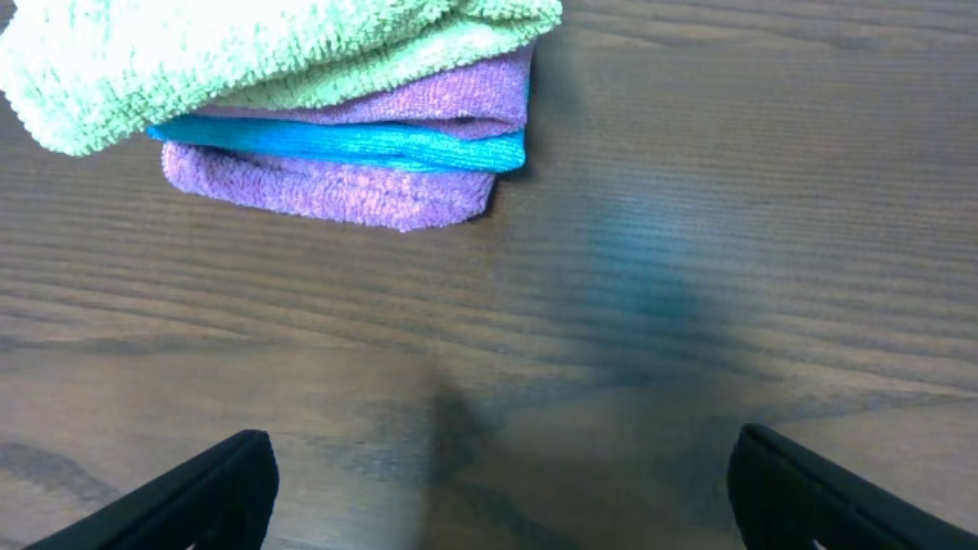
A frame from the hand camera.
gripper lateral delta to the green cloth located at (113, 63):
10.4 centimetres to the left
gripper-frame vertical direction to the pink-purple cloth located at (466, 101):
up
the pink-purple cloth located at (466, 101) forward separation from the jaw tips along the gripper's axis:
10.4 centimetres
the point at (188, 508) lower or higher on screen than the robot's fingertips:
lower
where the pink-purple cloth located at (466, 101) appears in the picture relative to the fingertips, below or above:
above
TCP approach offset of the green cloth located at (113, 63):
7.6 centimetres
